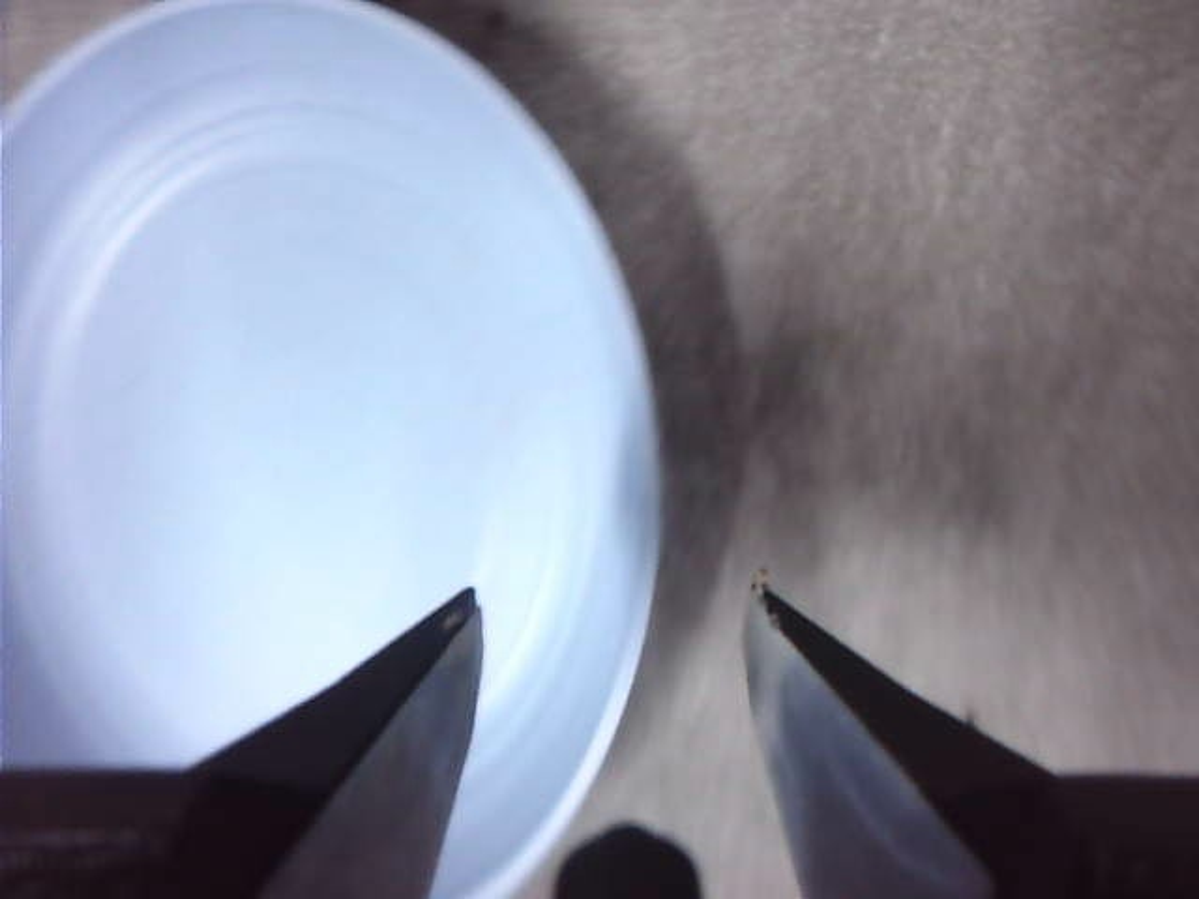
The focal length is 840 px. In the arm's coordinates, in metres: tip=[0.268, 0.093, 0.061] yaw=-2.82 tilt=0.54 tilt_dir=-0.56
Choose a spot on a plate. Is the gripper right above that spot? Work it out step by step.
Plate: at (326, 383)
Spot straight below the gripper: (704, 604)
Gap right in the picture ~ -0.086 m
Gap up in the picture ~ 0.046 m
Picture right, in the arm's axes = (cos(yaw), sin(yaw)) = (cos(-2.82), sin(-2.82)) = (-0.949, -0.316)
Picture up, in the arm's axes = (-sin(yaw), cos(yaw)) = (0.316, -0.949)
Move = gap right * picture right + gap up * picture up = -0.086 * (-0.949, -0.316) + 0.046 * (0.316, -0.949) = (0.096, -0.016) m
Target = tip + move = (0.268, 0.093) + (0.096, -0.016) = (0.364, 0.077) m
Length of the move = sqrt(0.096**2 + (-0.016)**2) = 0.097 m
Lined up (within 0.02 m)? 0.097 >= 0.02, so no
